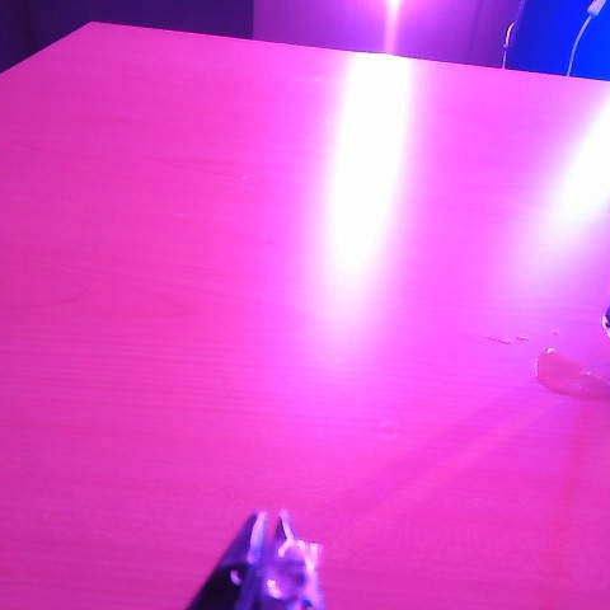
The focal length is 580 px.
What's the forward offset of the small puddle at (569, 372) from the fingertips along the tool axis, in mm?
196 mm

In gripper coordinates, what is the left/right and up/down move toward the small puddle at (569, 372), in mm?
right by 141 mm, down by 106 mm

